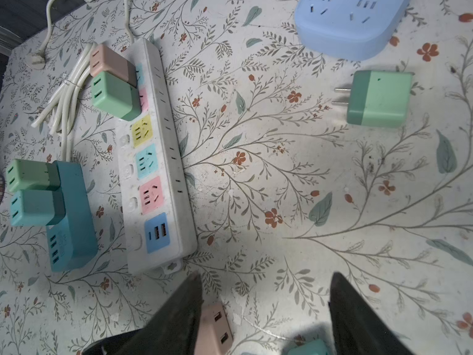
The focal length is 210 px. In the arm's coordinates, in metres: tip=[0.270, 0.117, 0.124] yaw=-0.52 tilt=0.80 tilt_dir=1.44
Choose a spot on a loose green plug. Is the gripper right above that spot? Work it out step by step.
Loose green plug: pixel (378, 98)
Where the gripper would land: (308, 251)
Offset right in the picture ≈ 0.071 m
Offset up in the picture ≈ 0.119 m
Picture right, in the arm's axes = (cos(yaw), sin(yaw)) = (cos(-0.52), sin(-0.52)) = (0.868, -0.497)
Picture up, in the arm's axes = (-sin(yaw), cos(yaw)) = (0.497, 0.868)
Move = offset right × picture right + offset up × picture up = 0.071 × (0.868, -0.497) + 0.119 × (0.497, 0.868) = (0.121, 0.068) m
Target = tip + move = (0.270, 0.117) + (0.121, 0.068) = (0.391, 0.185) m
Length of the move = √(0.121² + 0.068²) = 0.139 m
Lined up (within 0.02 m)? 0.139 ≥ 0.02, so no
